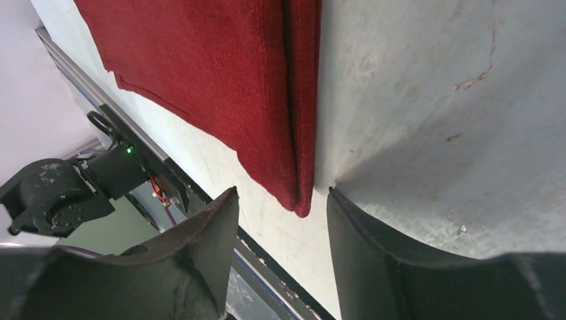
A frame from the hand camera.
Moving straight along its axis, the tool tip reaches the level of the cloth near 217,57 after 1.8 inches.
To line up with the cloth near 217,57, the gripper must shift left.
